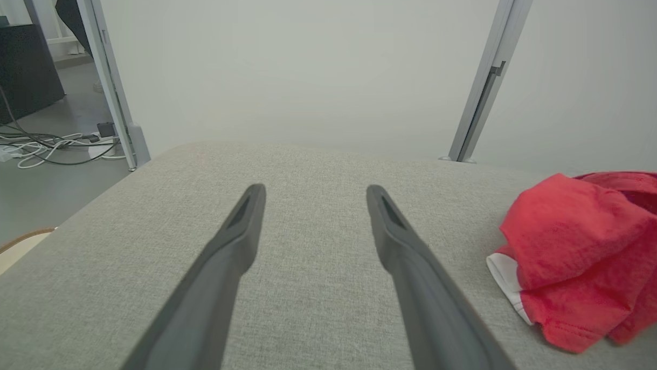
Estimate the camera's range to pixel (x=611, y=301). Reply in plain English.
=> 190 mm or so.
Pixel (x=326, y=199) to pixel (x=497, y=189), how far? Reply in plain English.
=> Around 244 mm.
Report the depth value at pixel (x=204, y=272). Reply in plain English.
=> Pixel (x=204, y=272) sits about 67 mm away.
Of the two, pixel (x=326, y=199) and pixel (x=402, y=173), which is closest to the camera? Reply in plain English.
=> Pixel (x=326, y=199), by the look of it.
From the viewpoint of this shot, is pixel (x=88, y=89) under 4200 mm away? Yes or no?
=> yes
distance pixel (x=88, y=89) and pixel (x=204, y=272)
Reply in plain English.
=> Looks like 2529 mm.
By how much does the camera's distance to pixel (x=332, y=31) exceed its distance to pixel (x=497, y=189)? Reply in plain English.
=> Roughly 234 mm farther from the camera.
